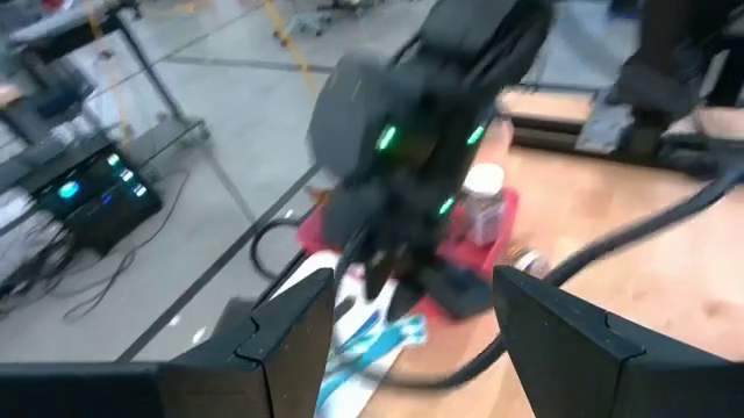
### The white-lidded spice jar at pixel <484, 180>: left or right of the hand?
right

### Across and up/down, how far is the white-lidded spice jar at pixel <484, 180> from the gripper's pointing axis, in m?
right by 0.119 / down by 0.062

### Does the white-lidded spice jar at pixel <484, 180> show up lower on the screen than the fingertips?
no

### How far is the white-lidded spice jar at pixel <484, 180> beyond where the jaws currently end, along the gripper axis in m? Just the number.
0.339

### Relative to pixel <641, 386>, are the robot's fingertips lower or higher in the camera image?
higher

